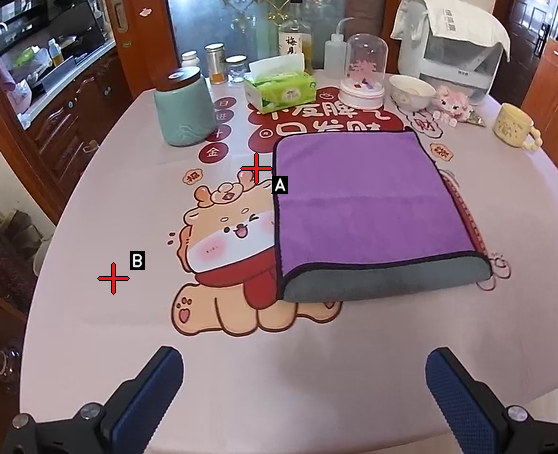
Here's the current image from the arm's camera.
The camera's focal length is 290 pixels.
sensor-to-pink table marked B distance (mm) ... 370
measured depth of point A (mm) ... 487
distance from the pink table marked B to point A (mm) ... 286
